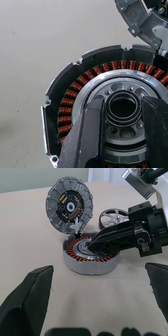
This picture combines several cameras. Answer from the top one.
**Can you tell me which is farther away, pixel (149, 146) or the motor housing at (65, 112)?**
motor housing at (65, 112)

**With pixel (159, 13) as zero, what's the depth of pixel (9, 43) (centimeters)?**
8.9

**Range to pixel (149, 0) (centimeters)?**
10.6

**What's the z-distance of pixel (49, 154) from the camera (centimeters)?**
9.7

